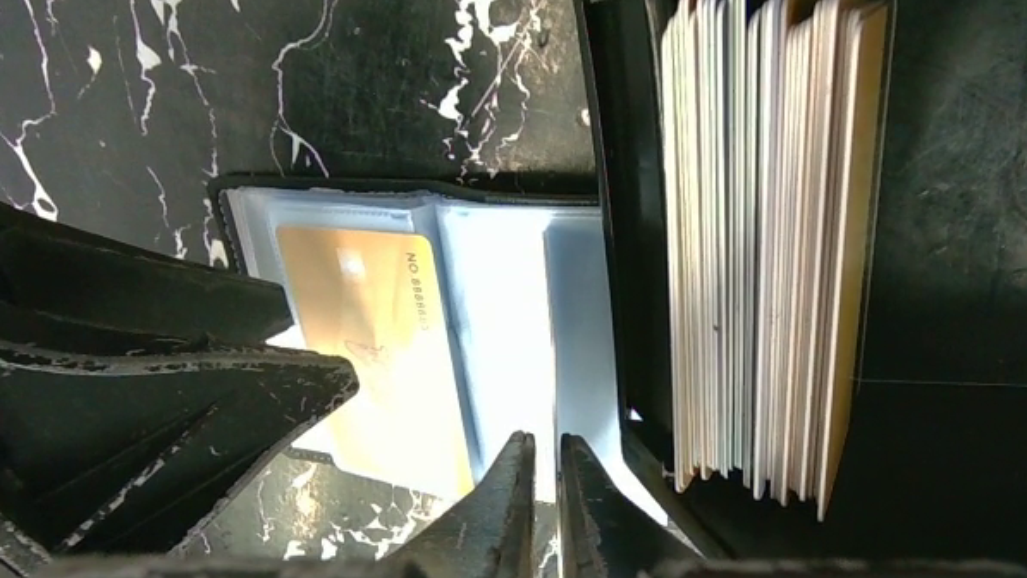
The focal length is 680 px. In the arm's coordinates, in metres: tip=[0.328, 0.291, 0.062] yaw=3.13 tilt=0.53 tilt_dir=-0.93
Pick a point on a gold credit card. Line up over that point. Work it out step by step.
Gold credit card: pixel (365, 288)
Where the gripper would land: (592, 386)
Offset right in the picture ≈ -0.068 m
Offset up in the picture ≈ 0.018 m
Picture right, in the arm's axes = (cos(yaw), sin(yaw)) = (cos(3.13), sin(3.13)) = (-1.000, 0.012)
Picture up, in the arm's axes = (-sin(yaw), cos(yaw)) = (-0.012, -1.000)
Move = offset right × picture right + offset up × picture up = -0.068 × (-1.000, 0.012) + 0.018 × (-0.012, -1.000) = (0.068, -0.019) m
New position = tip + move = (0.328, 0.291) + (0.068, -0.019) = (0.396, 0.272) m
Distance to move = √(0.068² + (-0.019)²) = 0.071 m
Lined up before moving (within 0.02 m)? 0.071 ≥ 0.02, so no
